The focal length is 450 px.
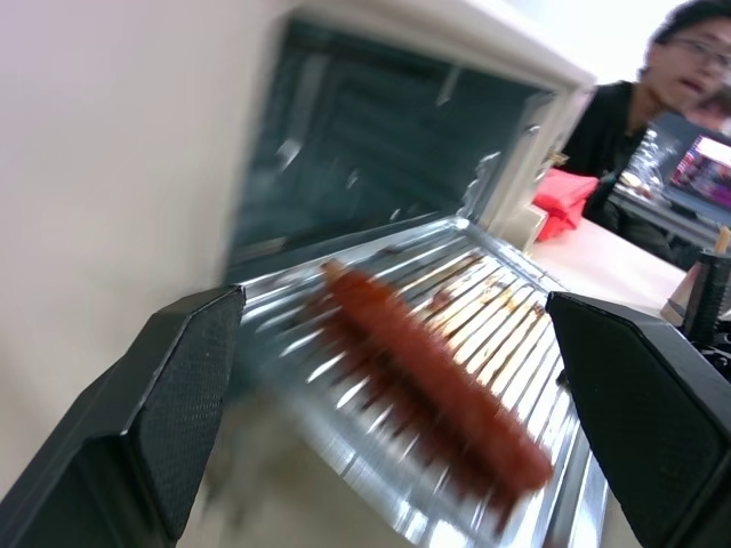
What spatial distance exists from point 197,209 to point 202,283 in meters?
0.020

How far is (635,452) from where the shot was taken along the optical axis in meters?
0.070

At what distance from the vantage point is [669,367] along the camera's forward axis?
6.5cm

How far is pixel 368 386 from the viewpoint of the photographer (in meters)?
0.177

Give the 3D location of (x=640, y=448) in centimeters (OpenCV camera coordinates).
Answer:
(4.3, 2.7, 6.9)

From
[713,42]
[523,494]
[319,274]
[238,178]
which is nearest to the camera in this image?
[238,178]

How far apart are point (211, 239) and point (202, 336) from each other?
0.045 meters

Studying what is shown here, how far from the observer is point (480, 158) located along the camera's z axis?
1.111ft

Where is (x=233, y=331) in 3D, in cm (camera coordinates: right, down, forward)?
(-2.9, 1.2, 9.8)

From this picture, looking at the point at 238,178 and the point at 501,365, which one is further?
the point at 501,365

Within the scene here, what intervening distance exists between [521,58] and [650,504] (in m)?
0.192

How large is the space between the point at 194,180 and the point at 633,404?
0.344ft

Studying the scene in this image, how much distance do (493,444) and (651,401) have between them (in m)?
0.100

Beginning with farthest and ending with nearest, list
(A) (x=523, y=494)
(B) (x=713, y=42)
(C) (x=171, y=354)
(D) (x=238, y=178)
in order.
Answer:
1. (B) (x=713, y=42)
2. (A) (x=523, y=494)
3. (D) (x=238, y=178)
4. (C) (x=171, y=354)

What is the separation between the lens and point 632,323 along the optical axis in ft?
0.245

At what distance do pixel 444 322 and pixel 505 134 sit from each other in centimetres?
16.4

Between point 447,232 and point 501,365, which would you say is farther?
point 447,232

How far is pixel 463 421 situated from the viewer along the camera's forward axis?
15.4cm

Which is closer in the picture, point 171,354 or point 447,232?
point 171,354

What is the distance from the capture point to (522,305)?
0.297 metres

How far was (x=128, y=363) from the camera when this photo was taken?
6.6 cm

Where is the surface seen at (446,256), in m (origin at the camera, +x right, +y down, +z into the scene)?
(0.056, -0.014, 0.314)

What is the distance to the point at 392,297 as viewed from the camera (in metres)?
0.203
